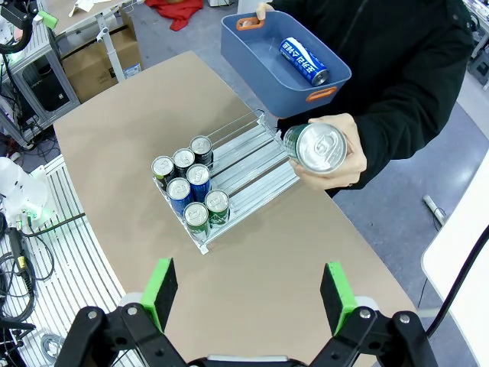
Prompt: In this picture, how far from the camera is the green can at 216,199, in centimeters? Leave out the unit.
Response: 57.7

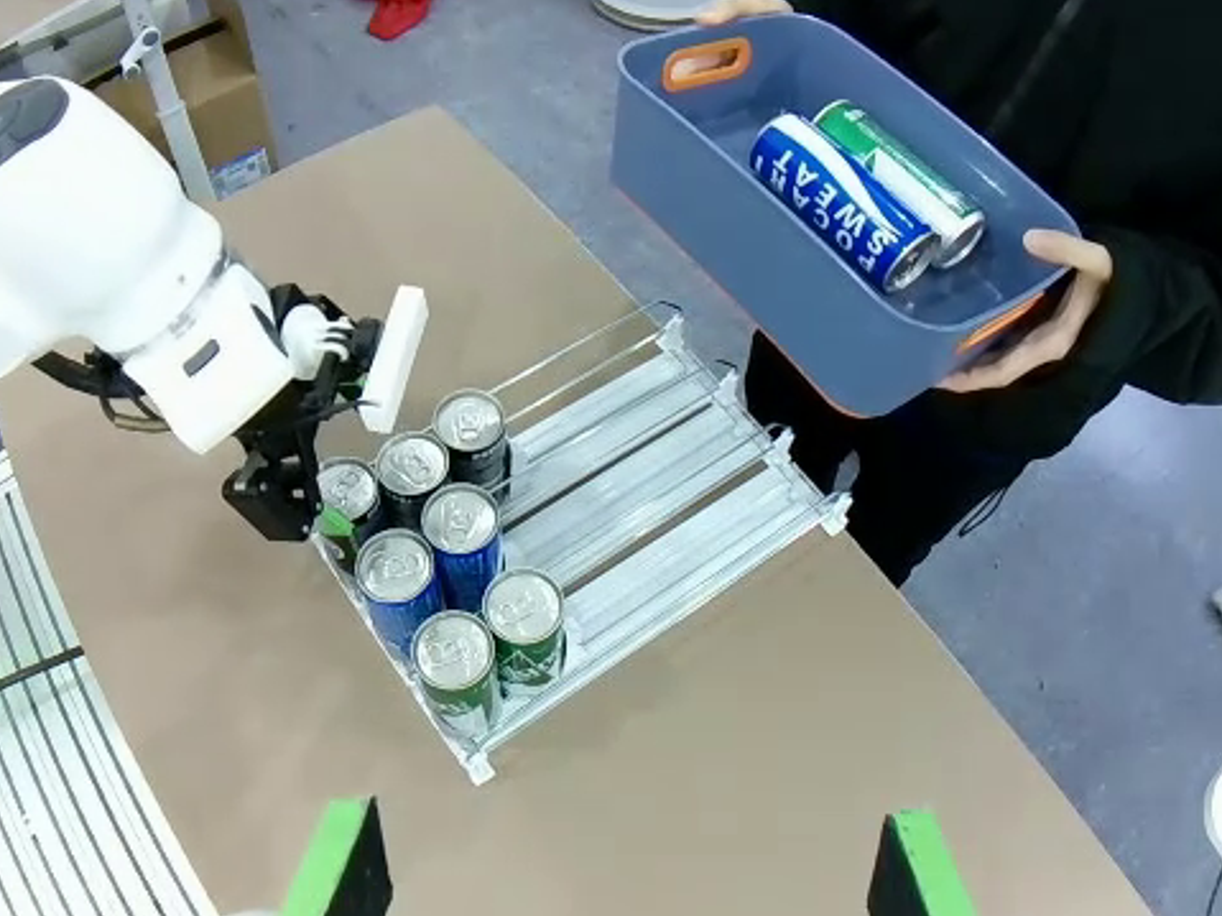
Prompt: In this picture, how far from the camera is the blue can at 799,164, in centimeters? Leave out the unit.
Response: 54.0

